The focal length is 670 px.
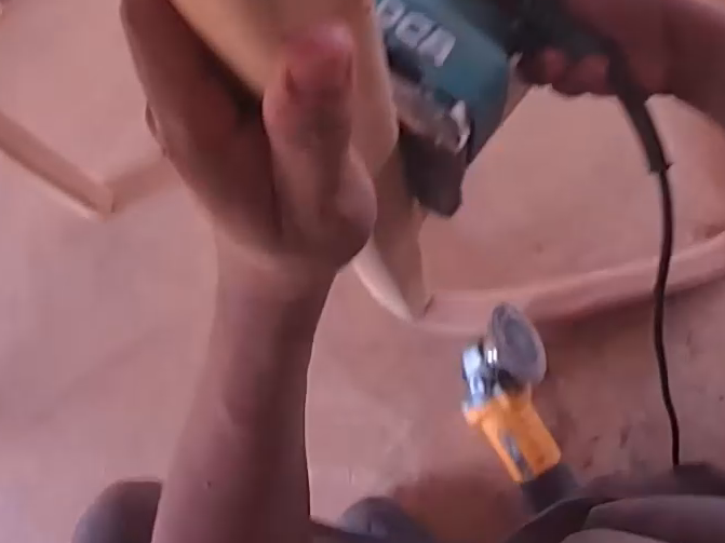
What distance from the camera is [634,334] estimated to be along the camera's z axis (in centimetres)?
76.6

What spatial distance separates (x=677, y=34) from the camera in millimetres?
289

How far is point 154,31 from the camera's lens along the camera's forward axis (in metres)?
0.157

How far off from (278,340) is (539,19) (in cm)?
20.0

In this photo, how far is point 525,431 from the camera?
696 mm

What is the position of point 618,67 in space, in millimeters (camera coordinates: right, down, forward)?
(126, -100, 301)

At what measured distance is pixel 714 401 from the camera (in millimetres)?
728

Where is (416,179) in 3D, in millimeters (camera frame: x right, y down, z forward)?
(27, -46, 327)

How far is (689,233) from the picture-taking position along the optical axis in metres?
0.776

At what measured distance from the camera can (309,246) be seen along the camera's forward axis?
0.660 feet

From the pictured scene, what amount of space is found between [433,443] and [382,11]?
582 mm

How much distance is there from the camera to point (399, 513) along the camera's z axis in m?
0.720

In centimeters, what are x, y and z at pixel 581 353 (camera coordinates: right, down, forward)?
(25.8, 10.4, 76.8)

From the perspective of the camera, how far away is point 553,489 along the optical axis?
719 mm

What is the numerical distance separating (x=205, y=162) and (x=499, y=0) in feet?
0.639
